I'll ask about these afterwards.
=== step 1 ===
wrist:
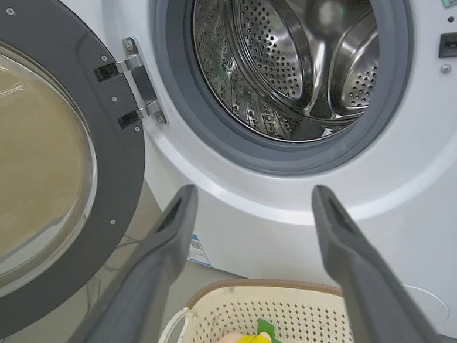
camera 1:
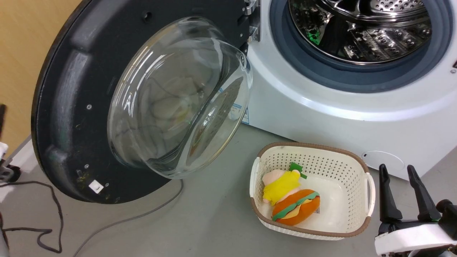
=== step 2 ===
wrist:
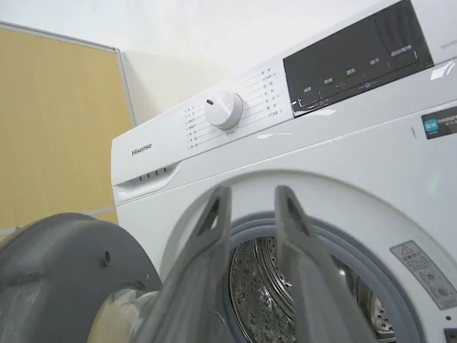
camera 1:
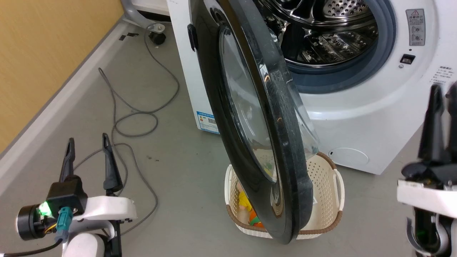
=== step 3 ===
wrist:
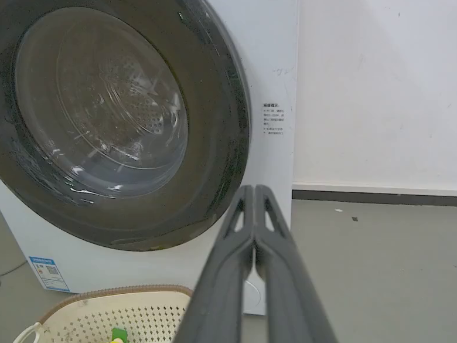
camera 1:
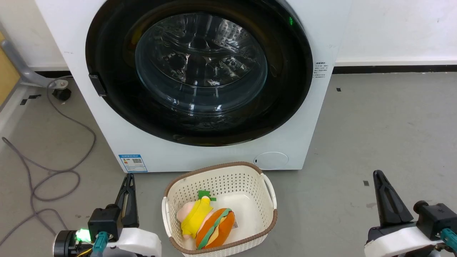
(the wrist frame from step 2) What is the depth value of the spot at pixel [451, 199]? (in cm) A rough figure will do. 25 centimeters.
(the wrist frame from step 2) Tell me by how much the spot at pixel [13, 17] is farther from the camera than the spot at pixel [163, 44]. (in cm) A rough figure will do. 64 centimeters.
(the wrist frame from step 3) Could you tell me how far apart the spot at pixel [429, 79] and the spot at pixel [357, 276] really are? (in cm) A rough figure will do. 60 centimeters.
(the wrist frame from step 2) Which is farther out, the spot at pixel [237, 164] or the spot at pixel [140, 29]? The spot at pixel [140, 29].
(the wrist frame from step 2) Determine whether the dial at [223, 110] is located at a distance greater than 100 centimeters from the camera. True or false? False.
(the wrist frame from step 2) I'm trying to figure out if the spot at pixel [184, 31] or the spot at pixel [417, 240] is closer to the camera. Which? The spot at pixel [417, 240].
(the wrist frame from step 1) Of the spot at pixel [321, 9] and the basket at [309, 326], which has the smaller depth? The basket at [309, 326].
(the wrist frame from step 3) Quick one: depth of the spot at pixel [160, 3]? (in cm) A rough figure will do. 34 centimeters.
